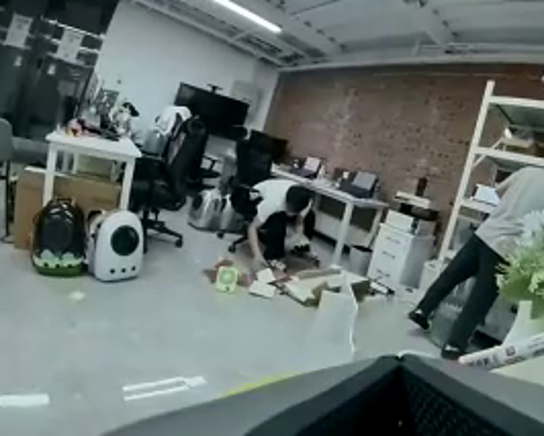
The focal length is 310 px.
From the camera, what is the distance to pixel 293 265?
2.817 meters

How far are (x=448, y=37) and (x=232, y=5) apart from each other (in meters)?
2.458

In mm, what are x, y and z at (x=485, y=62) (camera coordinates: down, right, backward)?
(-1628, 2012, -2374)

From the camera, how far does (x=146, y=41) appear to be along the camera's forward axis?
4.347m

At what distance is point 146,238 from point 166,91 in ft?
9.727

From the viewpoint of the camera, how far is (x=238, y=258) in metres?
2.749

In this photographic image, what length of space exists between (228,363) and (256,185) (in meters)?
1.749

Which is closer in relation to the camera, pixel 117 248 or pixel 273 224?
pixel 117 248

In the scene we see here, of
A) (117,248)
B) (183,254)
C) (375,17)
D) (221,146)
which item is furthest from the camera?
(221,146)

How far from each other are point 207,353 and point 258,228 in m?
1.336

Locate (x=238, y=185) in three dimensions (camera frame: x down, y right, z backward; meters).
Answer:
(-0.312, -0.327, -3.100)

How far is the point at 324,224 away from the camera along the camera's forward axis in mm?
4023

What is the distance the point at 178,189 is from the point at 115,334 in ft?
4.577

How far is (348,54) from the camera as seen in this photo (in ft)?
13.787

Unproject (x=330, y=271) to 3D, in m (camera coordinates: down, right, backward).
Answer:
(0.482, 0.505, -2.750)

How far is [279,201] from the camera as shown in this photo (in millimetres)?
2585

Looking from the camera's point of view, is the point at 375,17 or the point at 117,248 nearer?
the point at 117,248

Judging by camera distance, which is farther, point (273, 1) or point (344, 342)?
point (273, 1)

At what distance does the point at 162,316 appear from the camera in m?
1.710

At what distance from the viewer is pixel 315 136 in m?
4.454

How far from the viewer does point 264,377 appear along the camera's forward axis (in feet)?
4.512

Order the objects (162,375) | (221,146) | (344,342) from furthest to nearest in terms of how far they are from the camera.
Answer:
(221,146) → (344,342) → (162,375)

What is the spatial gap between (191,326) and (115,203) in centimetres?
100.6
